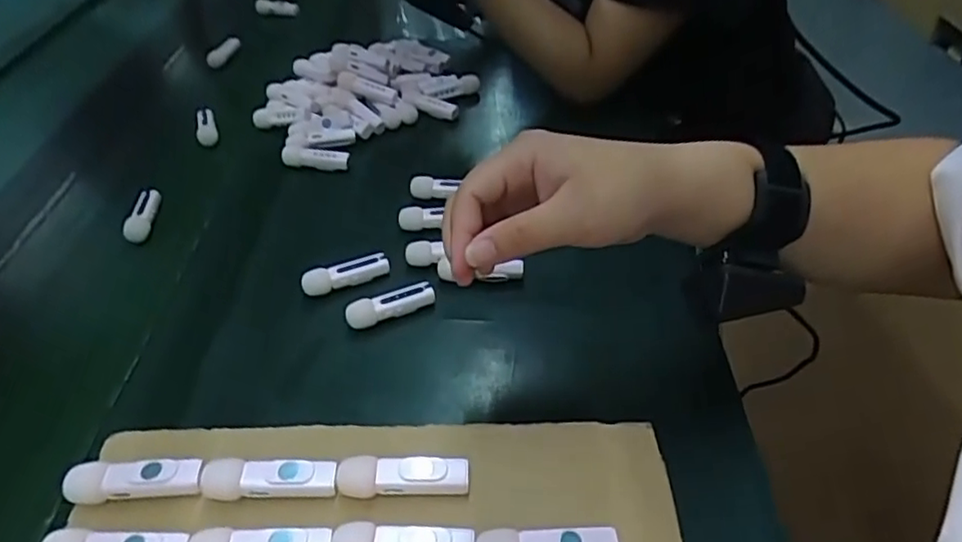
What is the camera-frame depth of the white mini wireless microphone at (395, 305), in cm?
46.3
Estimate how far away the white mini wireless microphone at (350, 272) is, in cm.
48.9
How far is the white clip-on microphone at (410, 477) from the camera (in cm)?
31.6
